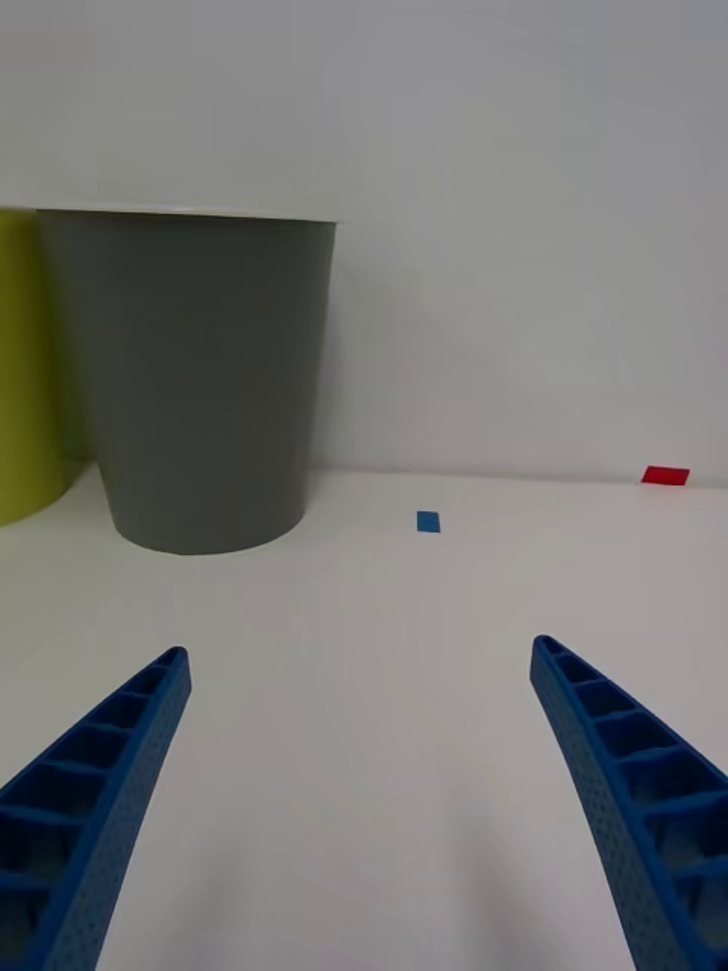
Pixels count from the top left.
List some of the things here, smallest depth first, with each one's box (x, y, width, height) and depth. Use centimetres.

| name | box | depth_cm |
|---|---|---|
| gray bucket | [41, 211, 294, 343] | 36.1 |
| blue square | [417, 511, 23, 22] | 50.3 |
| red square | [642, 466, 48, 20] | 59.8 |

